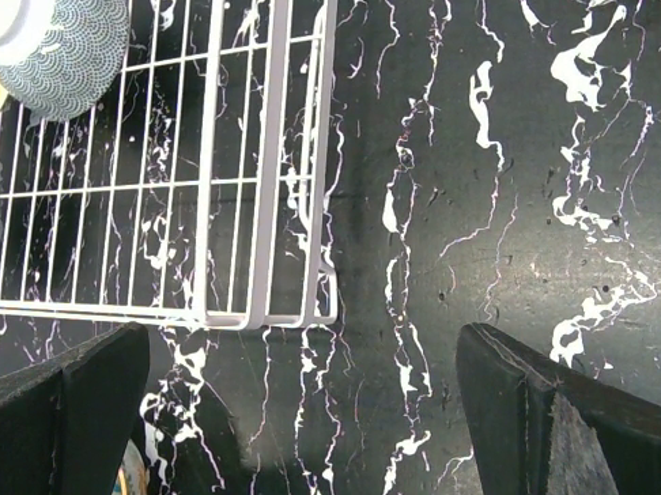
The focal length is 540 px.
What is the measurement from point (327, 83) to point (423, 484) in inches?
9.28

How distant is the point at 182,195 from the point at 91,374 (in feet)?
0.99

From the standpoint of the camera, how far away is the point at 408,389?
12.29 inches

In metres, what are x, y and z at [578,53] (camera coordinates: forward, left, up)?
(0.299, -0.138, 0.107)

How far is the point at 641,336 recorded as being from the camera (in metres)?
0.27

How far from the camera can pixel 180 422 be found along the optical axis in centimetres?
37.5

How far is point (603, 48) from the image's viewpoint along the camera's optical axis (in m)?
0.29

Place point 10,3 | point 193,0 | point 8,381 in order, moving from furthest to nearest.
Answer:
point 193,0 → point 10,3 → point 8,381

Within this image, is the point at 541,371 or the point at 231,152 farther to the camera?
the point at 231,152

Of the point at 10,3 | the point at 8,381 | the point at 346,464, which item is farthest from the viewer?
the point at 10,3

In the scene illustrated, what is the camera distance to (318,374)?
33.6 centimetres

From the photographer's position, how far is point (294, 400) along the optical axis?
1.119ft

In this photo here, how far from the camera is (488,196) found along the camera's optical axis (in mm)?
309

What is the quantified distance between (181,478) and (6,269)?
25.2cm

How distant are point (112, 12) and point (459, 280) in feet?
0.95

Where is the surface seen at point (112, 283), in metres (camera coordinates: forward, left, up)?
(0.417, 0.171, -0.028)

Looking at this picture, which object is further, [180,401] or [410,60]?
[180,401]

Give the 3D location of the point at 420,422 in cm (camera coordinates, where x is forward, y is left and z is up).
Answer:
(30.7, -5.3, -10.2)

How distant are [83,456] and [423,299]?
0.24m

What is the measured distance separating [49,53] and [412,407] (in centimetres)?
32.0

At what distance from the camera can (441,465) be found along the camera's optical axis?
299 millimetres

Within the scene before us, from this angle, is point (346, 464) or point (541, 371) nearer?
point (541, 371)

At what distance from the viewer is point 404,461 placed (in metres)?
0.31
